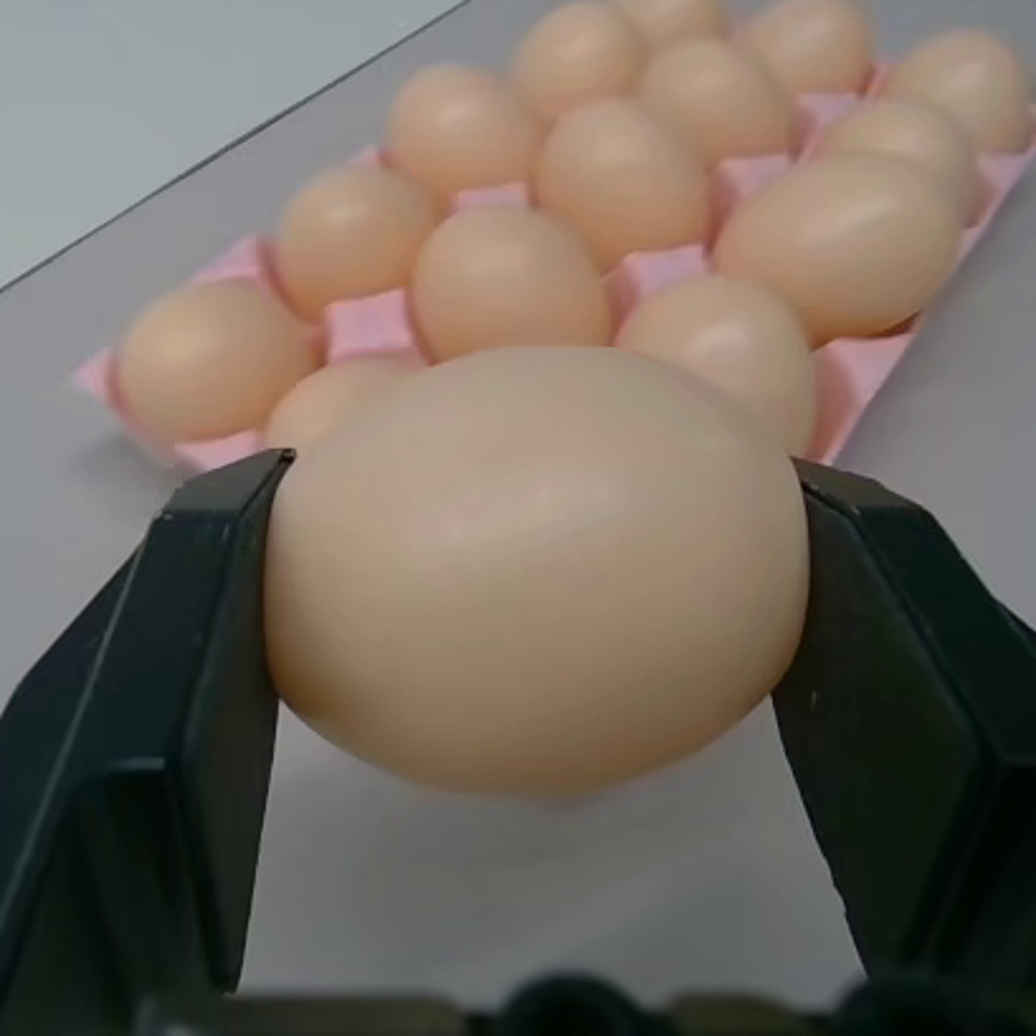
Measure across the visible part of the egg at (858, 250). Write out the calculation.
Actual span ≈ 3.9 cm
Endpoints: (770, 183), (925, 302)
Span in the image = √((925 − 770)² + (302 − 183)²) = 195 px
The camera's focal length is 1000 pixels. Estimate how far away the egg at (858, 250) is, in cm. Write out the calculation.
Distance = focal length × actual span / span in the image = 1000 × 3.9 / 195 = 20.0 cm
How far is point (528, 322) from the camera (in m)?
0.19
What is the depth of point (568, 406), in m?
0.09
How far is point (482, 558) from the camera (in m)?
0.08
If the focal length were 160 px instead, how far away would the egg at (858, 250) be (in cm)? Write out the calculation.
Distance = focal length × actual span / span in the image = 160 × 3.9 / 195 = 3.2 cm
